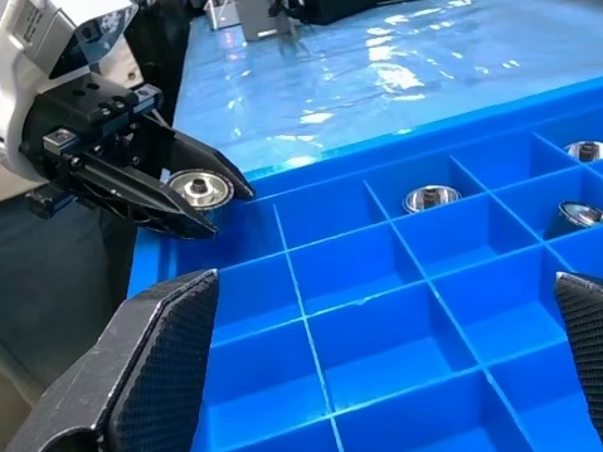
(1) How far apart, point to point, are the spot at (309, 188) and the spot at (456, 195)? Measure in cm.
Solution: 8 centimetres
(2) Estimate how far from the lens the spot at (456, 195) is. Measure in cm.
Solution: 28 centimetres
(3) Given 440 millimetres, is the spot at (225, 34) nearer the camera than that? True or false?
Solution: false
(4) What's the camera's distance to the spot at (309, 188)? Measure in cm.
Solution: 29 centimetres
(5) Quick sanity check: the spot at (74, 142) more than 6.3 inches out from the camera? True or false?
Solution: true
